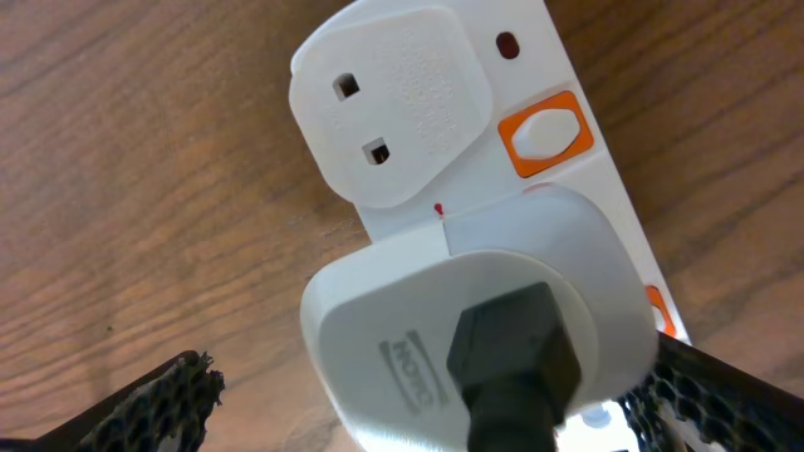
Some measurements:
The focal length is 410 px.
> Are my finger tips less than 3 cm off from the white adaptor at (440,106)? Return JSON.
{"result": false}
